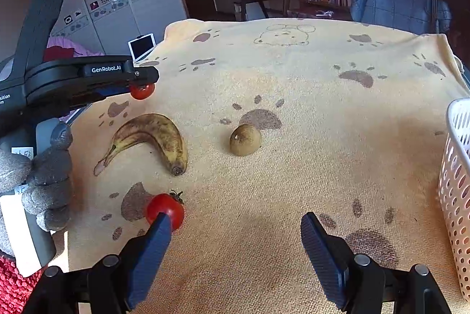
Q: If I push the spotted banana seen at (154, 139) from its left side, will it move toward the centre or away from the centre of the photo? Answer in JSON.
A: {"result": "toward the centre"}
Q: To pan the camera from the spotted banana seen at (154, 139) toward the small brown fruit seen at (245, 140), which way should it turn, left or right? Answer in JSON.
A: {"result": "right"}
